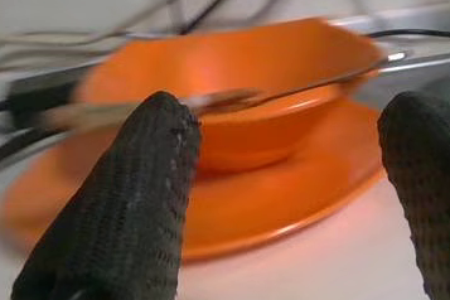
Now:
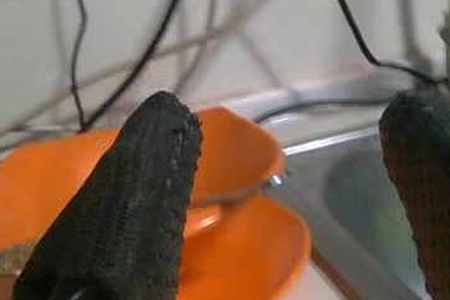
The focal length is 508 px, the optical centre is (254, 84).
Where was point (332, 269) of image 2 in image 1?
hidden
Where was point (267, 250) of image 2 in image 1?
[360, 147]
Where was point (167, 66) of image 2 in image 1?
out of view
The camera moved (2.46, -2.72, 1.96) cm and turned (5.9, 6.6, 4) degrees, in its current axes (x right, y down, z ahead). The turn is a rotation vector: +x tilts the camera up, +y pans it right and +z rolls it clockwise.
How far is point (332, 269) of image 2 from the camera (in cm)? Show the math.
In image 1: hidden, so can't triangulate
Depth by eye ~ 28.0 cm
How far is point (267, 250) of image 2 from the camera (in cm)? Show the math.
In image 1: (360, 147)
Lens distortion: small
Without the rotation = (360, 147) rotated by (-5.9, -6.6, -4) degrees = (307, 194)
Shift in y = 194 - 250 = -56 px
Pixels from centre = 194 - 84 = 110 px
Depth = (focal length * move down - pixels from centre * move ahead) / shift = (508 * (-2.72) - 110 * 1.96) / (-56) = (-1381.76 - 215.6) / (-56) = -1597.36 / (-56) = 28.5 cm
